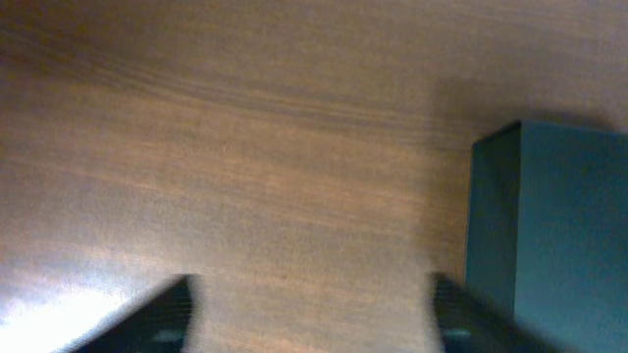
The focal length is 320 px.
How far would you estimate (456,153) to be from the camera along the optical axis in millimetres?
346

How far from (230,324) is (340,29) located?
0.34 meters

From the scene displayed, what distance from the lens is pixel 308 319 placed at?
31.8 cm

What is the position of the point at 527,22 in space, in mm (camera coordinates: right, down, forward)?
(251, -183, 373)

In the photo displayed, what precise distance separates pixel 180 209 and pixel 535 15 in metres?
0.46

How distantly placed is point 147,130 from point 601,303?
1.445ft

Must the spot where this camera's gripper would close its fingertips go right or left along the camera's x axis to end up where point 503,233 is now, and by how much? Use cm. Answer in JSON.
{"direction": "right", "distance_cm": 16.2}

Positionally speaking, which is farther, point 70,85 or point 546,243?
point 70,85

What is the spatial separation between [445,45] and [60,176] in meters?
0.45

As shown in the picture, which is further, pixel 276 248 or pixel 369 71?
pixel 369 71

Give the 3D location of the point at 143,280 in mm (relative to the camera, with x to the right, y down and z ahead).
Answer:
(-175, 106, 322)

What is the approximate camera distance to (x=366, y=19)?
14.59 inches

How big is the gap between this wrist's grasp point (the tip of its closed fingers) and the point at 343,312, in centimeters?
24.8

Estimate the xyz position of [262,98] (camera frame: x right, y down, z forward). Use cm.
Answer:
(-5.9, -8.7, 35.3)

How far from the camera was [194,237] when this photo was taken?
0.33 m

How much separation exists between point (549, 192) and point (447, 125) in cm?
12.6

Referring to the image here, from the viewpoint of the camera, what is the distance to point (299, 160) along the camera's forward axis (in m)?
0.34

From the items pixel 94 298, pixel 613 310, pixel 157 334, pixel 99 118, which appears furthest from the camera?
pixel 99 118

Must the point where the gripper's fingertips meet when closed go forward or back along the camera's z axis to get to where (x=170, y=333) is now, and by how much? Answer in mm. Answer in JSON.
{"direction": "back", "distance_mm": 20}

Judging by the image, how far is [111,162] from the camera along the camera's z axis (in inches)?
13.41

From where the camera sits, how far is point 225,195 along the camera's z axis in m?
0.34

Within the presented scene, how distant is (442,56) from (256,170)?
247 millimetres

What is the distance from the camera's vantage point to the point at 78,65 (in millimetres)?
358

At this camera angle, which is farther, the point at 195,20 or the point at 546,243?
the point at 195,20

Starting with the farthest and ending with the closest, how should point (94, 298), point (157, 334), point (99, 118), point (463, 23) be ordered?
1. point (463, 23)
2. point (99, 118)
3. point (94, 298)
4. point (157, 334)

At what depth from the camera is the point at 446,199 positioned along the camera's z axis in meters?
0.34

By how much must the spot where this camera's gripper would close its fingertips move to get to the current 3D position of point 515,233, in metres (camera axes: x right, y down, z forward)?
(0.162, 0.012, 0.159)
